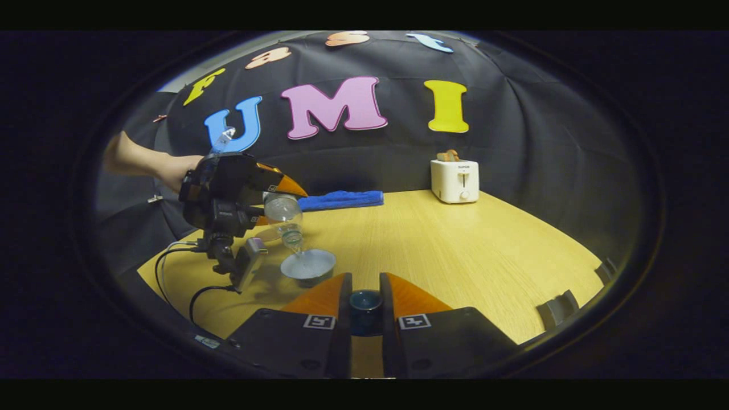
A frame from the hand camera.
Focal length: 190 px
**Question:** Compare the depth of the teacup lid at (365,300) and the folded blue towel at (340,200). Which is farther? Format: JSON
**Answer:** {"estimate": "folded blue towel"}

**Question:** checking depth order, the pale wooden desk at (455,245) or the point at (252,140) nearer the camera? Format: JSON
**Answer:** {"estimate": "pale wooden desk at (455,245)"}

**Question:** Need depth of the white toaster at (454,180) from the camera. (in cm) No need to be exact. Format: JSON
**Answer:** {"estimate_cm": 53}

